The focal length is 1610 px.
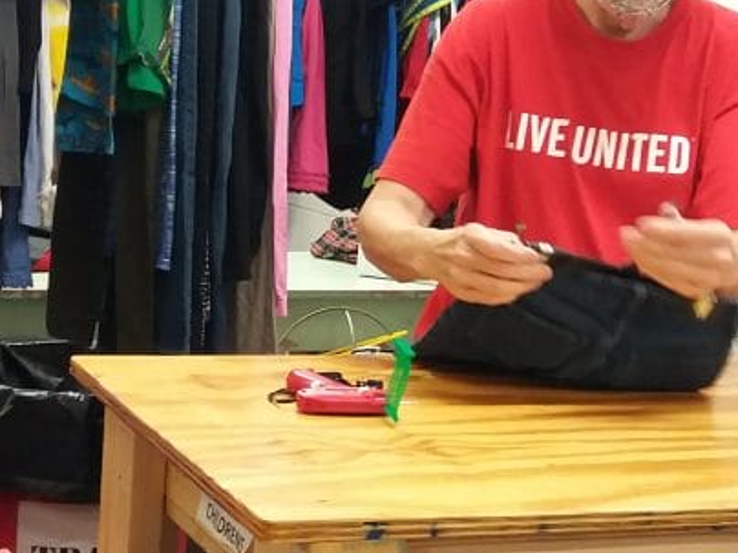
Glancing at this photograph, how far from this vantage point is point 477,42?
75.4 inches

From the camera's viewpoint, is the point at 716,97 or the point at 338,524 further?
the point at 716,97

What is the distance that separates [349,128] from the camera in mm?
3406

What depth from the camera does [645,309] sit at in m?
1.79

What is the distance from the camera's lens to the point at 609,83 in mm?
1917

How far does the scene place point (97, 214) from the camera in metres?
3.26

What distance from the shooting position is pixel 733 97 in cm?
193

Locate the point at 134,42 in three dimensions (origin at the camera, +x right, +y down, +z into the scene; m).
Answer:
(-0.45, -0.44, 3.10)

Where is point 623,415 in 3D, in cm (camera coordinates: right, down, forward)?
(28, 15, 175)

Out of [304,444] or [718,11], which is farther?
[718,11]

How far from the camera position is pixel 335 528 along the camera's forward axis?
4.15 ft

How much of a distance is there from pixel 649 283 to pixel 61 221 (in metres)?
1.77

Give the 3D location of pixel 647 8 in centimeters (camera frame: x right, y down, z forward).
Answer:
(32, -30, 187)

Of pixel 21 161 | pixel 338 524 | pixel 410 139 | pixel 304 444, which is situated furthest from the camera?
pixel 21 161

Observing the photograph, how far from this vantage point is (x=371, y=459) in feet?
4.85

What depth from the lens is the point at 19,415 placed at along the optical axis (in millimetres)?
3299

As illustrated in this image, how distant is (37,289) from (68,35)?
78 cm

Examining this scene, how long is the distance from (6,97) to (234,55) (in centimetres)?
46

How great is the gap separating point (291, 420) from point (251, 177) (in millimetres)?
1728

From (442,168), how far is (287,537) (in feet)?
2.40

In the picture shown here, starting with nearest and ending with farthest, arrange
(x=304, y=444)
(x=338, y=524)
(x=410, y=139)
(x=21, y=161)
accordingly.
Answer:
1. (x=338, y=524)
2. (x=304, y=444)
3. (x=410, y=139)
4. (x=21, y=161)

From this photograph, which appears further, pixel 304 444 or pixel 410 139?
pixel 410 139

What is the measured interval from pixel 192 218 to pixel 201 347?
11.5 inches
